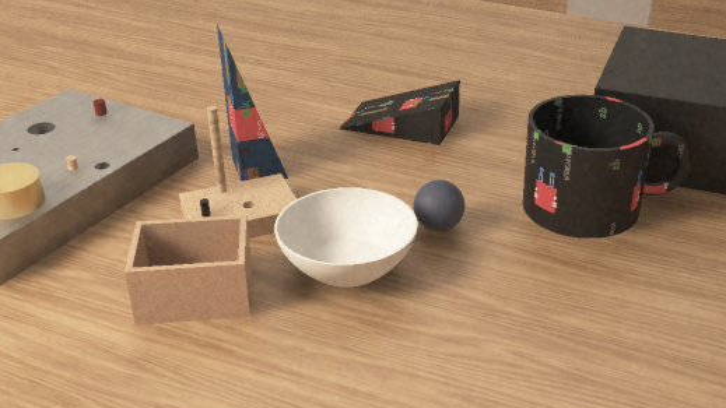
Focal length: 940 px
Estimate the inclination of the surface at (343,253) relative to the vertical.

90 deg

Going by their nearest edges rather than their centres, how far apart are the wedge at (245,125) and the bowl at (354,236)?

84 millimeters

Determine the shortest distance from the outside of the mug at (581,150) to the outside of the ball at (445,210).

50 millimeters

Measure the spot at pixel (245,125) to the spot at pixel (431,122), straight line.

159 millimeters

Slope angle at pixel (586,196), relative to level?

89 deg

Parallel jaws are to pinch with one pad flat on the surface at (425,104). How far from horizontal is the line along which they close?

70 deg

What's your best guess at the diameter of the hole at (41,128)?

21 millimeters

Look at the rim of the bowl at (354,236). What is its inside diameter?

91 millimeters

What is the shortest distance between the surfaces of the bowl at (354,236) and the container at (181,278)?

18 millimeters

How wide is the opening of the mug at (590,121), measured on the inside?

82 millimeters

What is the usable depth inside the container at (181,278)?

37 millimeters

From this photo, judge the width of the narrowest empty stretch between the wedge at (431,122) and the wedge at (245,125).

64 millimeters

